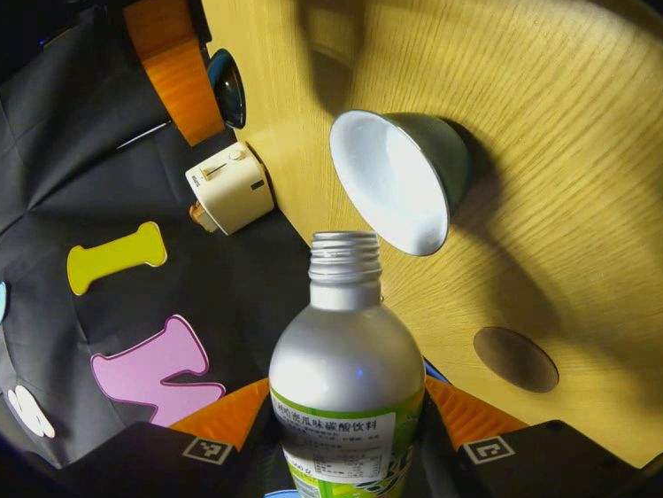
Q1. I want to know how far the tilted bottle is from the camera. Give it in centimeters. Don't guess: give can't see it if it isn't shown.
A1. 8.5 cm

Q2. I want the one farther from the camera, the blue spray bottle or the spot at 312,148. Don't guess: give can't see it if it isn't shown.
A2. can't see it

